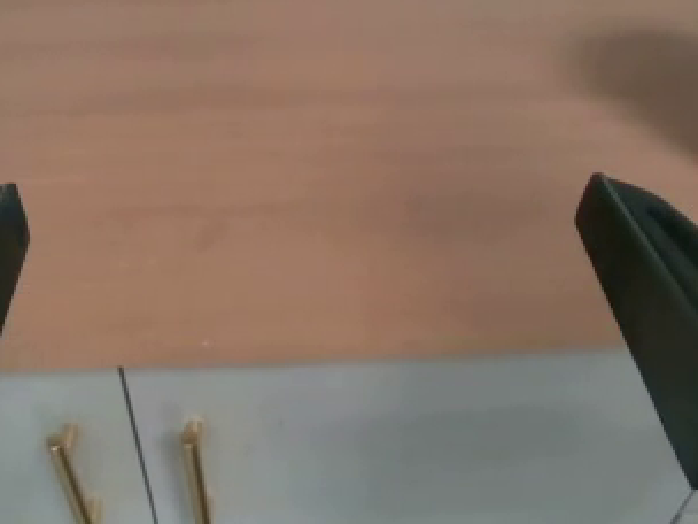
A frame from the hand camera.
Between the point at (648, 159) and the point at (359, 364), the one lying at greater depth is the point at (648, 159).
Between the point at (28, 465) and the point at (568, 187), the one lying at greater depth is the point at (568, 187).
Between the point at (122, 486) and the point at (157, 366), the one lying at greater depth is the point at (122, 486).
In camera coordinates, the point at (379, 173) has a depth of 0.525m.
Measured point to point, the point at (28, 465) and the point at (379, 173) are 0.300m apart.
From the point at (359, 364) to the point at (568, 187) it is 0.214m.
